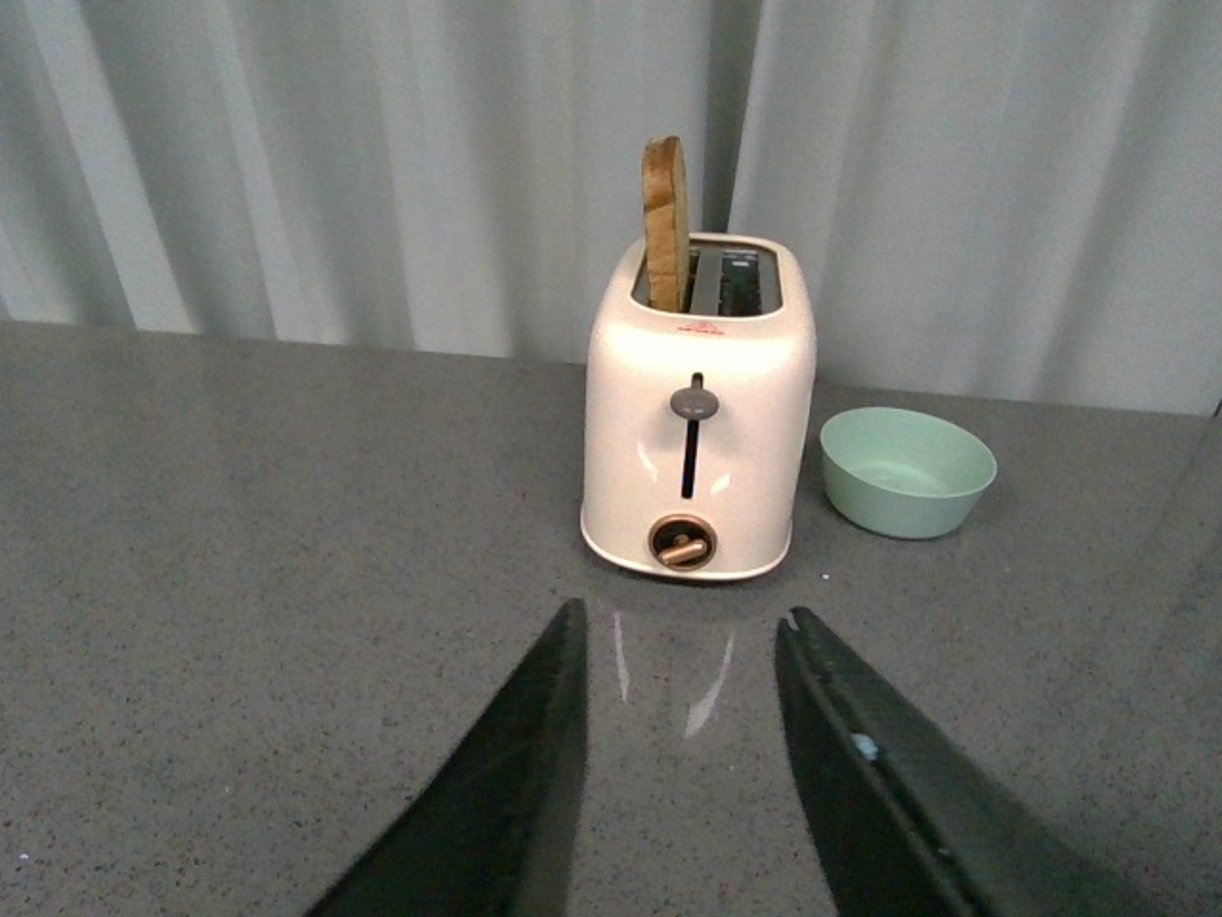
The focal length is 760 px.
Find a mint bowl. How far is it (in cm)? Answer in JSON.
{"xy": [905, 472], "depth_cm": 59.3}
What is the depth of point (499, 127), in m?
0.671
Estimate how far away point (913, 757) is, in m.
0.070
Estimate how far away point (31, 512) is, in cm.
54.2
